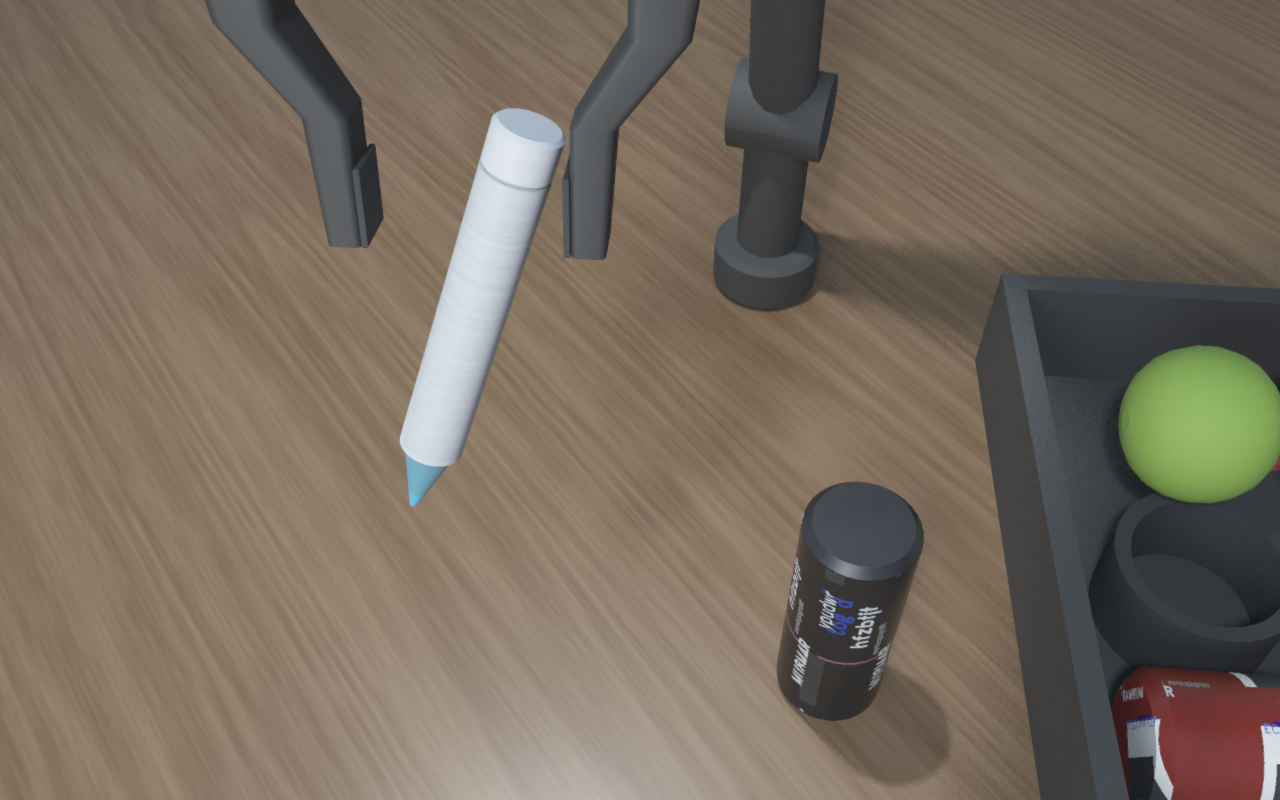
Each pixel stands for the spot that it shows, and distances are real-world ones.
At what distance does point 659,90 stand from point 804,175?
26.8 centimetres

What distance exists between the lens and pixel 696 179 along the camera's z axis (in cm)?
89.7

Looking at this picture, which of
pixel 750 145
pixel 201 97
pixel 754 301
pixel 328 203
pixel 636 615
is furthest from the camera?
pixel 201 97

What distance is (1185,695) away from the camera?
1.750 ft

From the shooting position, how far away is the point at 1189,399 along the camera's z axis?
0.587 meters

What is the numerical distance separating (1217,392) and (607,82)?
17.73 inches

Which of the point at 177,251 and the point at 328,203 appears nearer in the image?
the point at 328,203

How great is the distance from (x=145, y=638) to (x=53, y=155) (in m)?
0.459

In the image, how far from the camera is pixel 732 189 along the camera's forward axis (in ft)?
2.918

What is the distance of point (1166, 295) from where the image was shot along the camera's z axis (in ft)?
2.312

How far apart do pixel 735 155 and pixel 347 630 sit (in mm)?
476

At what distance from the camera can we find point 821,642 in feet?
1.805

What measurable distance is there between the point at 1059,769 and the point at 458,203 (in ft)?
1.829

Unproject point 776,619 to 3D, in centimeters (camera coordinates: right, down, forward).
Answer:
(7.3, 11.8, 64.3)

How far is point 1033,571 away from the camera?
24.10 inches

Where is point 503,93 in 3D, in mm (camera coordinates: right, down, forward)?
(-111, -248, 971)

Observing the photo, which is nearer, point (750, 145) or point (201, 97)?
point (750, 145)

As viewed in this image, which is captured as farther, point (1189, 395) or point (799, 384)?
point (799, 384)

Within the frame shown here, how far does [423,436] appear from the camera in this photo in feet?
0.974

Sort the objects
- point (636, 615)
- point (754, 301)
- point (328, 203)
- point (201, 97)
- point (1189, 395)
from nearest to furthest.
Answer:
point (328, 203)
point (1189, 395)
point (636, 615)
point (754, 301)
point (201, 97)

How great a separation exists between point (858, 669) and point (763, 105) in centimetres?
32.9

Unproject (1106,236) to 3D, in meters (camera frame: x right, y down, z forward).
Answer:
(0.333, -0.117, 0.855)

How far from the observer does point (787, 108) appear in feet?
2.281
